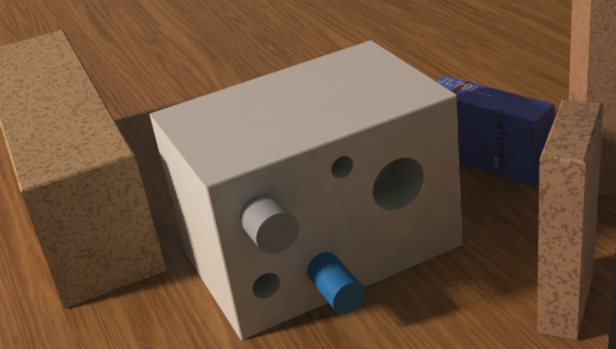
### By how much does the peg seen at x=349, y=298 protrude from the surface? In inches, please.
0.8

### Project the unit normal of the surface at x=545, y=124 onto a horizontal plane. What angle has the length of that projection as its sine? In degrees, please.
90

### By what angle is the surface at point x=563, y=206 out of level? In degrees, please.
90

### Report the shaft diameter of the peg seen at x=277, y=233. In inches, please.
0.6

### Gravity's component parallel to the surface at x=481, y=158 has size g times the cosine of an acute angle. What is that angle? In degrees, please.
0

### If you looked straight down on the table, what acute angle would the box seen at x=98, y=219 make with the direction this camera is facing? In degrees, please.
19

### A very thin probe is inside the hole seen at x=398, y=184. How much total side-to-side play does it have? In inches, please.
0.9

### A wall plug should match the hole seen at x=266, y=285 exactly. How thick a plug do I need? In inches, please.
0.4

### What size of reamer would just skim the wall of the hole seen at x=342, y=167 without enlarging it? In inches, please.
0.3

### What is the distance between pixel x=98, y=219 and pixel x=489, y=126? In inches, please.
6.6

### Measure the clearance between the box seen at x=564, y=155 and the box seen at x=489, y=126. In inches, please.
2.1

